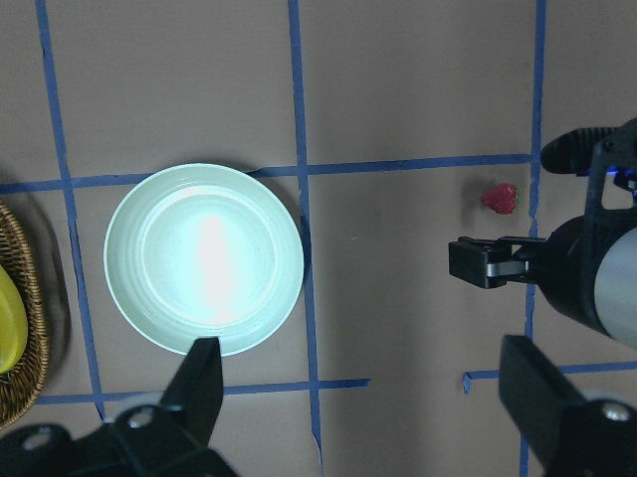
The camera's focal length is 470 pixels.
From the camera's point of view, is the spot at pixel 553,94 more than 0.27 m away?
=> Yes
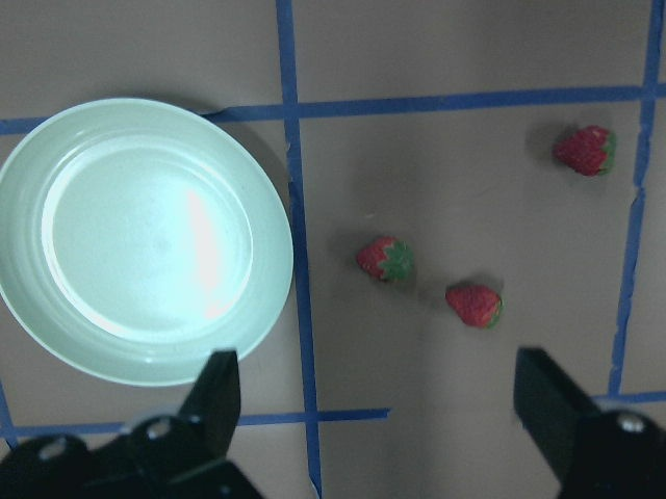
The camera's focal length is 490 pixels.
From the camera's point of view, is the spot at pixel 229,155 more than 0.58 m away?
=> No
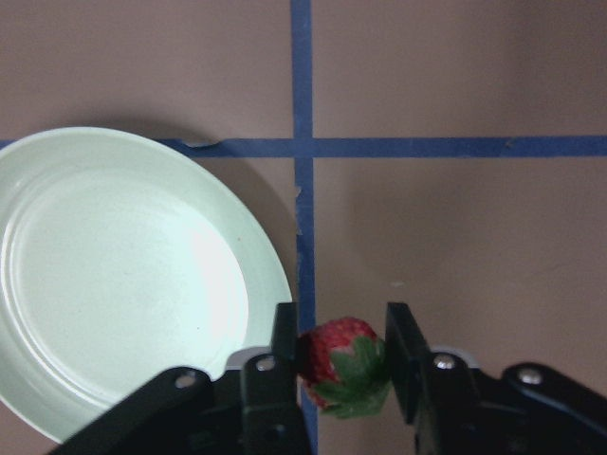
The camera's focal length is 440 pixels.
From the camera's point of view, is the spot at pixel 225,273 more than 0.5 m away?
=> No
